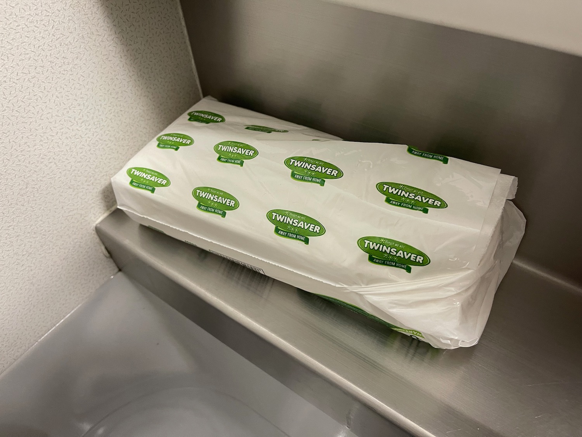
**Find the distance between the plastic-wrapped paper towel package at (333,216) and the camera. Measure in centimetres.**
That's 30.0 cm.

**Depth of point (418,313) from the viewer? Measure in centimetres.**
Maybe 27.9 cm.

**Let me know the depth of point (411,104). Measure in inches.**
Maybe 13.0 in.

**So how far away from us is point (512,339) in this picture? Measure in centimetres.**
32.5 cm from the camera.

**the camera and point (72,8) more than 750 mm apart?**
No.

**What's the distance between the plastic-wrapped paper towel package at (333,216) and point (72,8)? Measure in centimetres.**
Just about 20.9 cm.

